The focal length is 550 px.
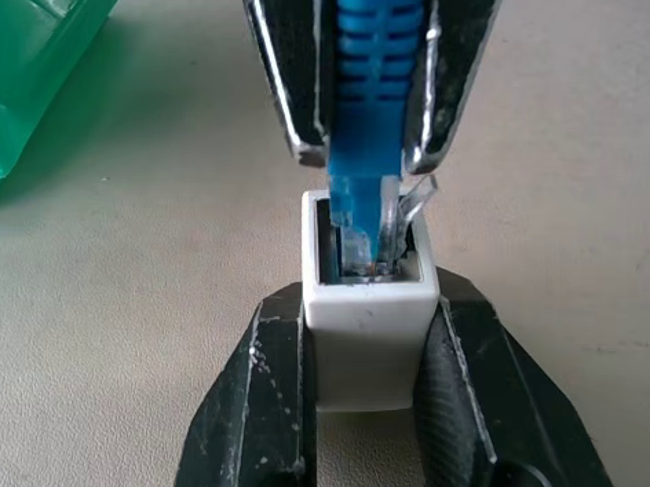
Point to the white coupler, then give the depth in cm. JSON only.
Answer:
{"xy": [371, 332], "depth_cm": 7.6}

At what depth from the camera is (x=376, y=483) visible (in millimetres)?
80

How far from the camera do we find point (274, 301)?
8.4 centimetres

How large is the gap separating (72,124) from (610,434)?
0.476 ft

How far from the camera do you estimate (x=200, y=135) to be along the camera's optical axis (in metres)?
0.141

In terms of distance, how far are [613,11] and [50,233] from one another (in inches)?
6.65

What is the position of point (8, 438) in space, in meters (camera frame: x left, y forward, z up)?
(0.055, 0.092, -0.034)

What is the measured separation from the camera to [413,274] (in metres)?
0.077

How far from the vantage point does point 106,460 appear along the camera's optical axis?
0.289 ft

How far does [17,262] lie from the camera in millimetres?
117

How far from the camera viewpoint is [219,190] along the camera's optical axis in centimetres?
12.7

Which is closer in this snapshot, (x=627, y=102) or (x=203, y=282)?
(x=203, y=282)

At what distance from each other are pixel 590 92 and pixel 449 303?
9.6cm

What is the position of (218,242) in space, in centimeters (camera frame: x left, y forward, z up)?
(2.3, 11.7, 0.0)

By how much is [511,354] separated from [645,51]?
0.410 feet

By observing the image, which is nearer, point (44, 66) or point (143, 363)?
point (143, 363)

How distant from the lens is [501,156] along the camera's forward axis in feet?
0.424

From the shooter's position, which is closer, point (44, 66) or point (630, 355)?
point (630, 355)
